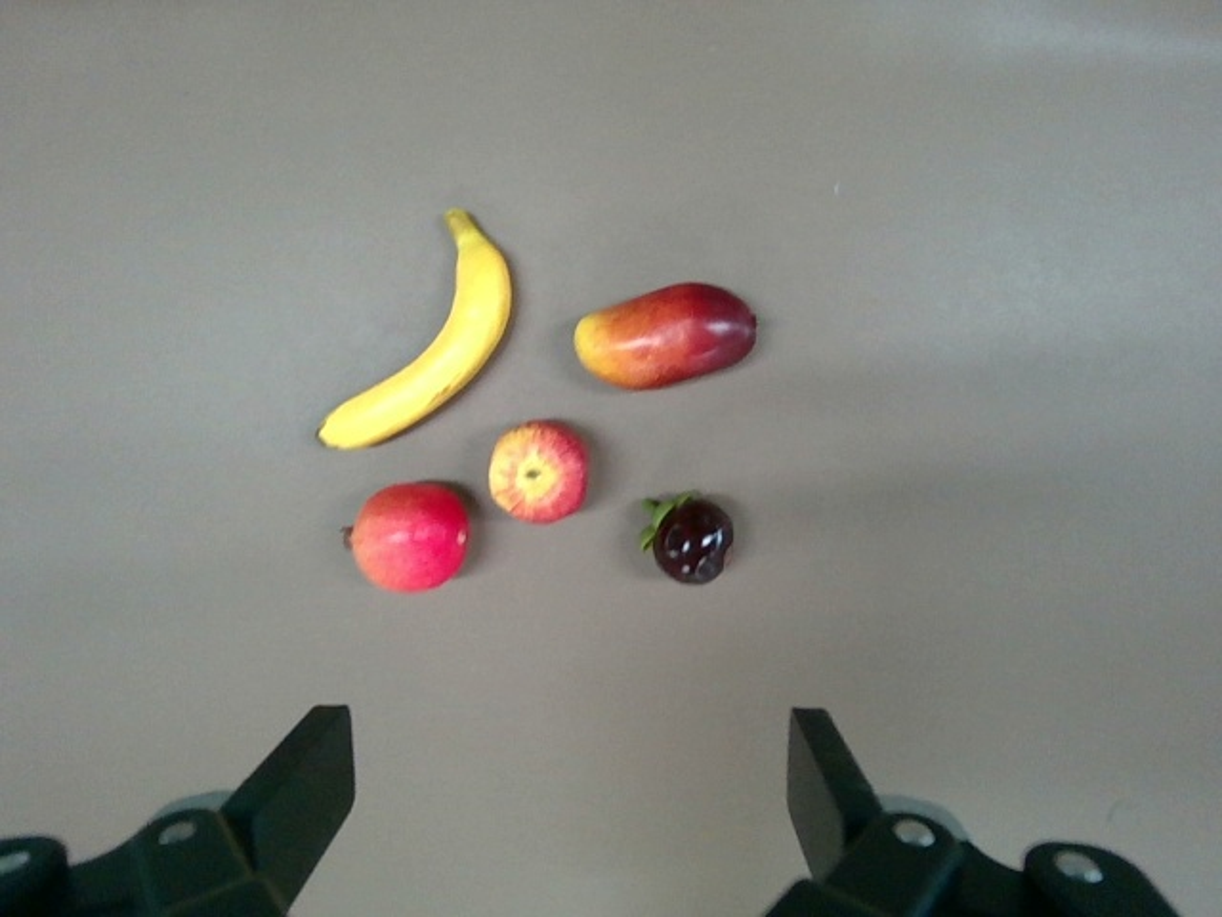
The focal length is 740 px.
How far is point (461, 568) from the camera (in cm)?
56.6
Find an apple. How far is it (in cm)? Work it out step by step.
Position in the image: (541, 470)
Opposite edges: (538, 421), (538, 522)
Size in the image = 522 − 421 = 101 px
Actual size ≈ 6.8 cm
Depth = focal length × actual size ÷ size in the image = 740 × 6.8 ÷ 101 = 49.8 cm
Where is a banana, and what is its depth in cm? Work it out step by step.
Position in the image: (440, 352)
Opposite edges: (375, 443), (493, 242)
Size in the image = √((493 − 375)² + (443 − 242)²) = 233 px
Actual size ≈ 16.4 cm
Depth = focal length × actual size ÷ size in the image = 740 × 16.4 ÷ 233 = 52.1 cm
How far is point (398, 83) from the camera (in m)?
0.517
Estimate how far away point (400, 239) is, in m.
0.532
